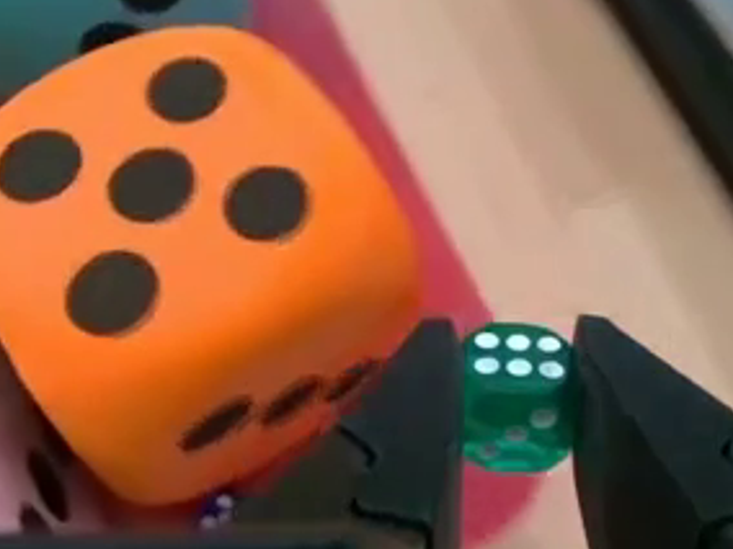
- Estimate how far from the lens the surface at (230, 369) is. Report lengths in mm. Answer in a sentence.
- The surface at (230, 369) lies at roughly 160 mm from the camera.
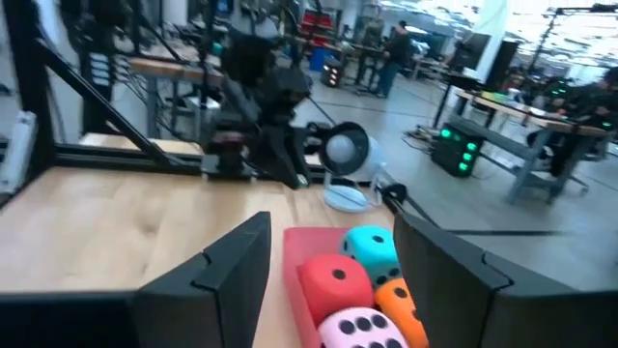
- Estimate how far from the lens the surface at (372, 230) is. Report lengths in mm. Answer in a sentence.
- The surface at (372, 230) lies at roughly 479 mm from the camera.
